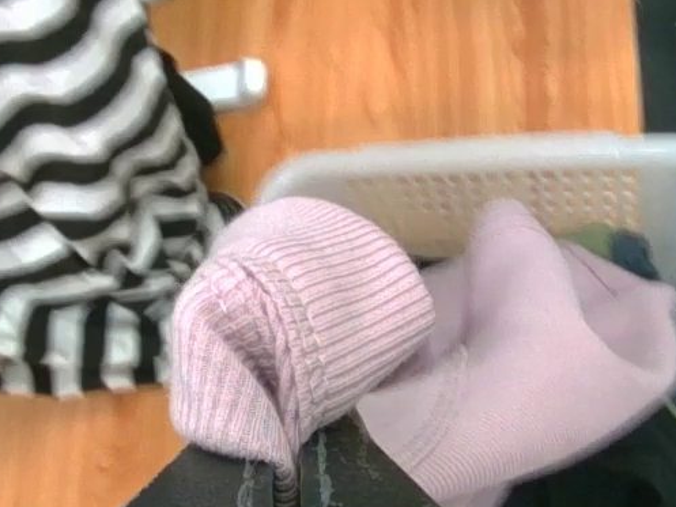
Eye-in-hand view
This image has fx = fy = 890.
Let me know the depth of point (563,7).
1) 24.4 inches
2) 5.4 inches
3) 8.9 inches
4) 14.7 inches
1
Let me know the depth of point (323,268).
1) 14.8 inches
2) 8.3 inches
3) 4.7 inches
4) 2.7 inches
3
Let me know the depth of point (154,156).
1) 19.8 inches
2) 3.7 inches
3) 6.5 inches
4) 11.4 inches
1
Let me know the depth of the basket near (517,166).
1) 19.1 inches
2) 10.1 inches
1
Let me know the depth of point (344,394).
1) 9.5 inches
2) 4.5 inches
2
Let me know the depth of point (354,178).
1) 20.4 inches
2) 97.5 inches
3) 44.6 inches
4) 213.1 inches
1
